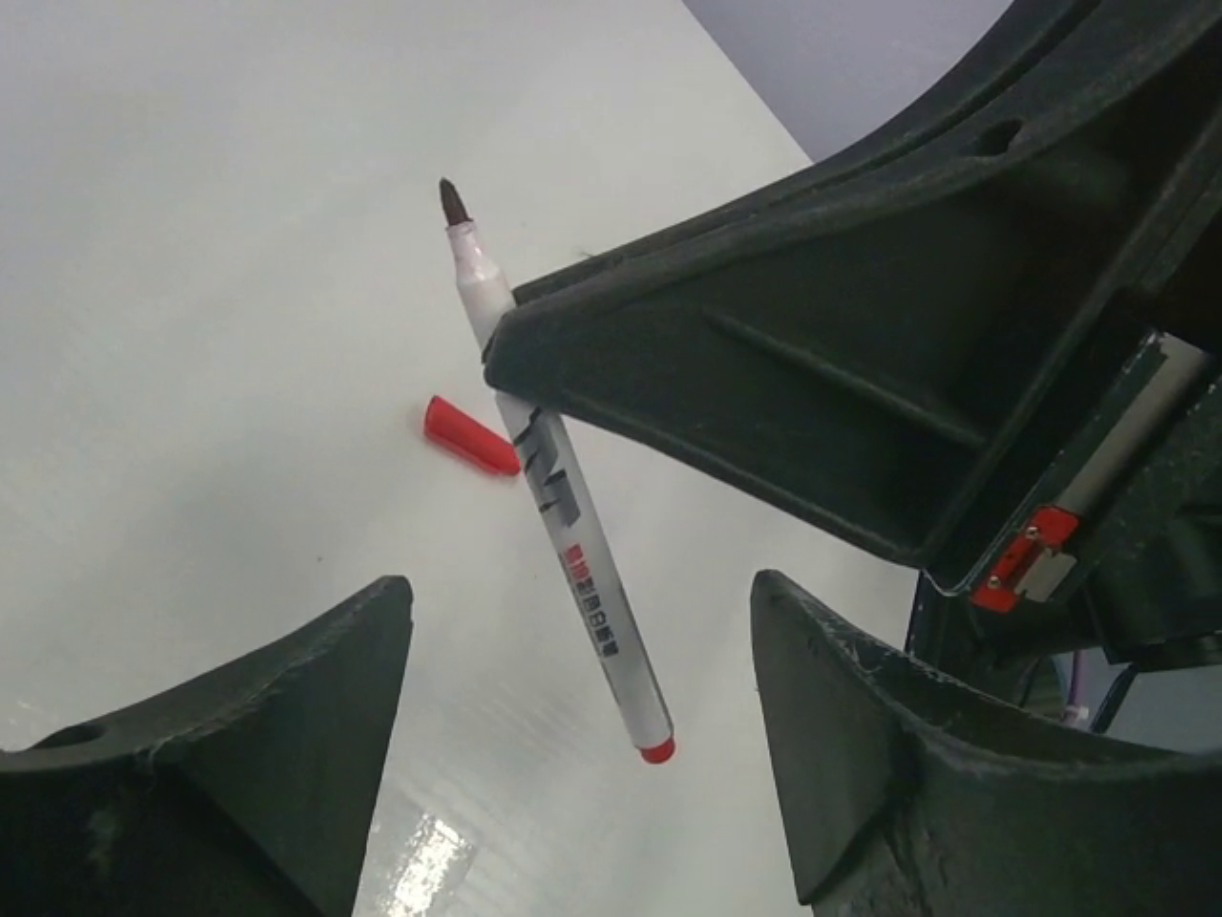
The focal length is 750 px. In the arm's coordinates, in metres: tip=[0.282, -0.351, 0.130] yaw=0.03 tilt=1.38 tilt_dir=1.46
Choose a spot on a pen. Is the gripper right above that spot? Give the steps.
Pen: pixel (537, 430)
Spot straight below the gripper: (379, 689)
Error right in the image ≈ -0.024 m (measured parallel to the ground, though from here the point appears right of the landing spot)
Error up in the image ≈ 0.017 m
Image right, in the arm's axes = (cos(yaw), sin(yaw)) = (cos(0.03), sin(0.03)) = (1.000, 0.030)
Image up, in the arm's axes = (-sin(yaw), cos(yaw)) = (-0.030, 1.000)
Move = error right * image right + error up * image up = -0.024 * (1.000, 0.030) + 0.017 * (-0.030, 1.000) = (-0.025, 0.016) m
New position = tip + move = (0.282, -0.351) + (-0.025, 0.016) = (0.257, -0.335) m
Length of the move = sqrt((-0.025)^2 + 0.016^2) = 0.030 m
Lined up (within 0.02 m)? 0.030 >= 0.02, so no
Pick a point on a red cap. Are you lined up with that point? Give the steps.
Red cap: pixel (455, 430)
Spot straight below the gripper: (379, 689)
Error right in the image ≈ 0.011 m
Error up in the image ≈ 0.091 m
Image right, in the arm's axes = (cos(yaw), sin(yaw)) = (cos(0.03), sin(0.03)) = (1.000, 0.030)
Image up, in the arm's axes = (-sin(yaw), cos(yaw)) = (-0.030, 1.000)
Move = error right * image right + error up * image up = 0.011 * (1.000, 0.030) + 0.091 * (-0.030, 1.000) = (0.008, 0.091) m
New position = tip + move = (0.282, -0.351) + (0.008, 0.091) = (0.290, -0.260) m
Length of the move = sqrt(0.008^2 + 0.091^2) = 0.091 m
Lined up (within 0.02 m)? 0.091 >= 0.02, so no
